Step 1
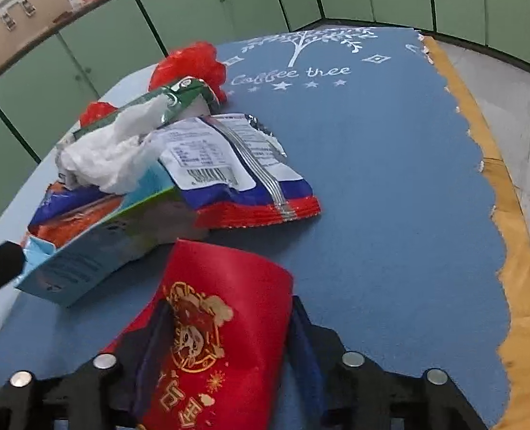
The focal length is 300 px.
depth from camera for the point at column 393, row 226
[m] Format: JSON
{"value_m": 0.143}
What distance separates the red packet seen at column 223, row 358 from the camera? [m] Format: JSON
{"value_m": 0.090}
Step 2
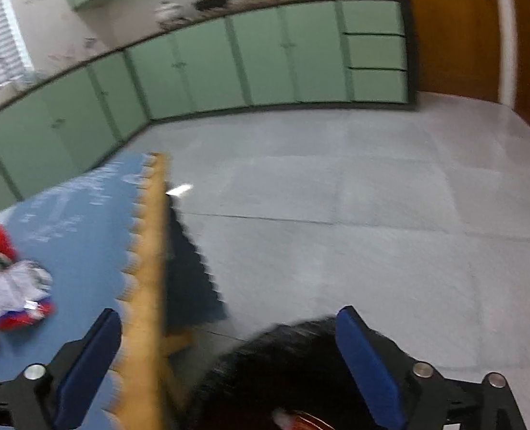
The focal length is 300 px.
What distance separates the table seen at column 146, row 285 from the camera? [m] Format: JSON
{"value_m": 0.266}
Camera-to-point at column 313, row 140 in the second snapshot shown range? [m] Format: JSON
{"value_m": 1.564}
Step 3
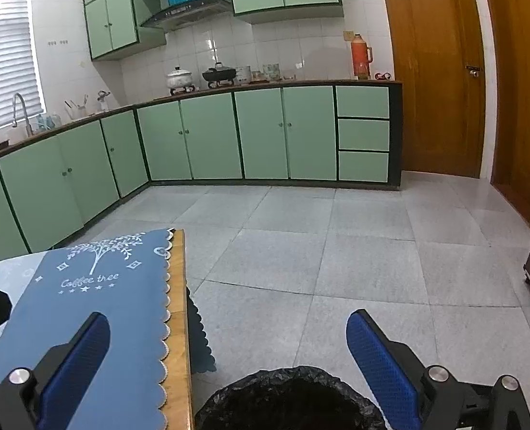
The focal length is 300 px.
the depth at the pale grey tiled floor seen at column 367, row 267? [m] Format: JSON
{"value_m": 1.285}
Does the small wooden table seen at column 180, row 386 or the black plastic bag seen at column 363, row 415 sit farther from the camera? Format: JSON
{"value": "black plastic bag"}
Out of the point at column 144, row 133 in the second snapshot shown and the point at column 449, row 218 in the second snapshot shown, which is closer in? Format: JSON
{"value": "point at column 449, row 218 in the second snapshot shown"}
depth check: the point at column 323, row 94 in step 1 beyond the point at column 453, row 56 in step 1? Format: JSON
{"value": false}
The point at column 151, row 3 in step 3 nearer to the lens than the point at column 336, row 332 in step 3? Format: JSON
{"value": false}
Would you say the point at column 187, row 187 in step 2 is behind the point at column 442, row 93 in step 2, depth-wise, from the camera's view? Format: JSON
{"value": false}
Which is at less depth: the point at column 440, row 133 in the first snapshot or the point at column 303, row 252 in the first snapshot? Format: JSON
{"value": "point at column 303, row 252 in the first snapshot"}
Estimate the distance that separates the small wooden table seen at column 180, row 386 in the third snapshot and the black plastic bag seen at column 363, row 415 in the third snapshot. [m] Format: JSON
{"value_m": 0.330}
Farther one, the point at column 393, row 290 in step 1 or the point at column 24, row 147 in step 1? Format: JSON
{"value": "point at column 24, row 147 in step 1"}
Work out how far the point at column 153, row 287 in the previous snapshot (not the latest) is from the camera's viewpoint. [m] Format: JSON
{"value_m": 0.265}
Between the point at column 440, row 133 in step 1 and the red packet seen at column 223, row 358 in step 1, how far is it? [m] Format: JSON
{"value_m": 0.196}
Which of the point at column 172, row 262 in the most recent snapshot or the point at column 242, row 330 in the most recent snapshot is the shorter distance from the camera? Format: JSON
{"value": "point at column 172, row 262 in the most recent snapshot"}
